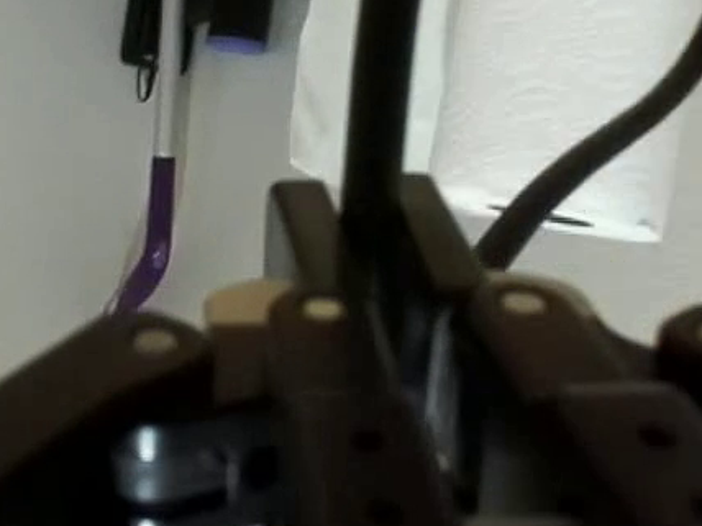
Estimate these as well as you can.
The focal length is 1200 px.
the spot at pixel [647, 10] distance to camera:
0.529 m.
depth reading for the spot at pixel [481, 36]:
0.551 m.
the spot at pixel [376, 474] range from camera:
0.098 m.
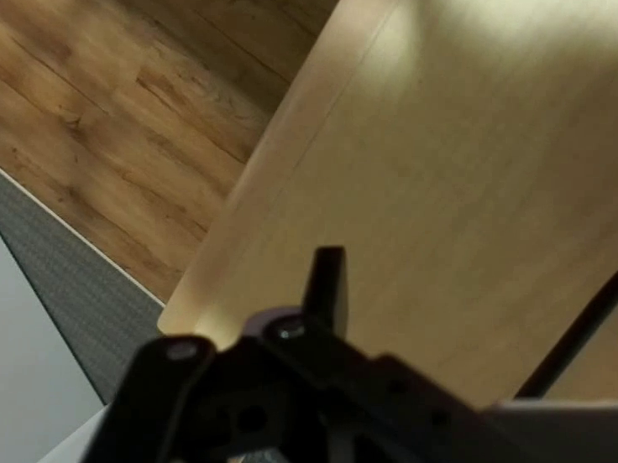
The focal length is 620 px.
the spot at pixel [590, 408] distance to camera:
0.093 m.
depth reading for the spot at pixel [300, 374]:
0.106 m.
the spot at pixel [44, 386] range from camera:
1.581 m.
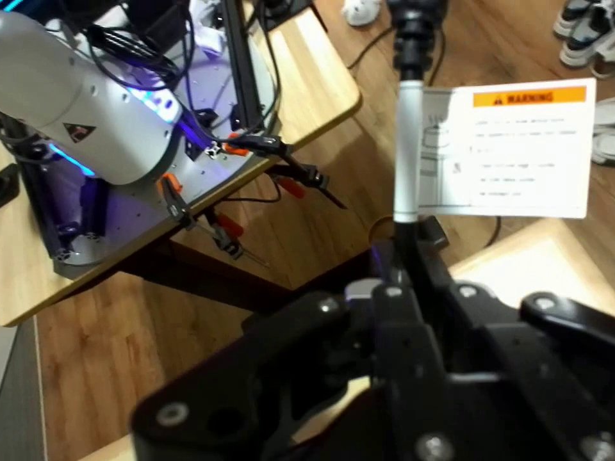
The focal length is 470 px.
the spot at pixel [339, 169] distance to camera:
1.556 m.
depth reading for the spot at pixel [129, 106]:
0.640 m.
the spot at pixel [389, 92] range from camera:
1.557 m.
